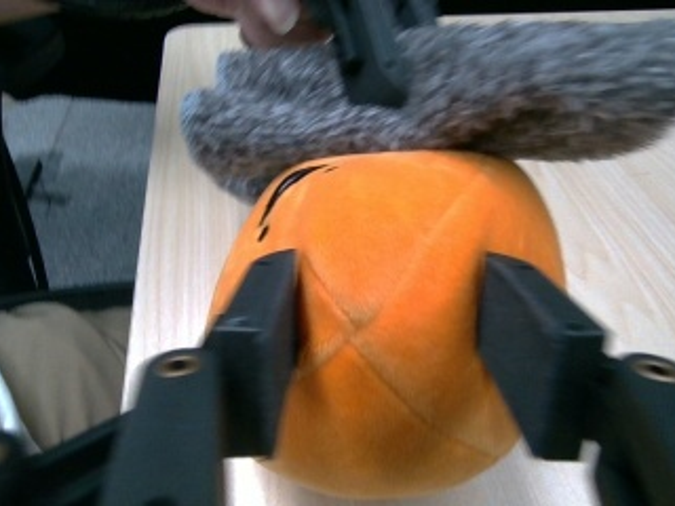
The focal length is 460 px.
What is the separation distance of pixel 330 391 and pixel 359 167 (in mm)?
56

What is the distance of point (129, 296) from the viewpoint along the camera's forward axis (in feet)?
1.420

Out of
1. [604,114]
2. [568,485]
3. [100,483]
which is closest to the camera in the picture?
[100,483]

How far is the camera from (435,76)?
12.9cm

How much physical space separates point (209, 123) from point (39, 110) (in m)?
1.660

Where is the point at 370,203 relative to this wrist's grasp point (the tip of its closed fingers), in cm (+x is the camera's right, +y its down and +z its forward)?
(-0.3, -1.7, -1.4)

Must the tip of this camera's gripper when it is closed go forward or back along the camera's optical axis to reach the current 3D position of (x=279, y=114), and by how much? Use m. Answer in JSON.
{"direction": "forward", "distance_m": 0.035}

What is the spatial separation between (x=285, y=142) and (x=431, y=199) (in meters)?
0.063

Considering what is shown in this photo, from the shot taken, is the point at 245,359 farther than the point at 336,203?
No

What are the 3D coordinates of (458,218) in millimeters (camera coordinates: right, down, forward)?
(25, -7, 96)

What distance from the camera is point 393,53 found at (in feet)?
0.443

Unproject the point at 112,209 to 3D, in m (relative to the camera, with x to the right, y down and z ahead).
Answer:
(-0.586, -0.113, 1.201)

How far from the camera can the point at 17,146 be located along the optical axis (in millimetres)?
1347

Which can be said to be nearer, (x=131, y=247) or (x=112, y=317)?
(x=112, y=317)

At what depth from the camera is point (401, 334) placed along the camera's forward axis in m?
0.089

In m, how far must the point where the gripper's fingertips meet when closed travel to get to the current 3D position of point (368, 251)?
0.021

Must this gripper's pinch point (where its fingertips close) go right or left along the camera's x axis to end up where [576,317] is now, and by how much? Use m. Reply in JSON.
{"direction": "right", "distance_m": 0.028}

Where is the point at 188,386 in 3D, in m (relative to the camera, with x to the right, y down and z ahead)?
(-0.020, 0.018, 0.062)

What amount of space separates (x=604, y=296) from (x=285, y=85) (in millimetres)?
198

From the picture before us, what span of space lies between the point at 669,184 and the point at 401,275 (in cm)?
30.8

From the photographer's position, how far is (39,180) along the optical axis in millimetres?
1257

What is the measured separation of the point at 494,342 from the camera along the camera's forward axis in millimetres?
88

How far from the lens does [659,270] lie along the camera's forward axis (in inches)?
10.00

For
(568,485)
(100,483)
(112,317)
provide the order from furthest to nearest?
(112,317), (568,485), (100,483)

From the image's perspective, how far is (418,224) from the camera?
9.4 cm

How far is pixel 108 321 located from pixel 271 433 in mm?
296

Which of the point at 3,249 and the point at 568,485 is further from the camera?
the point at 3,249
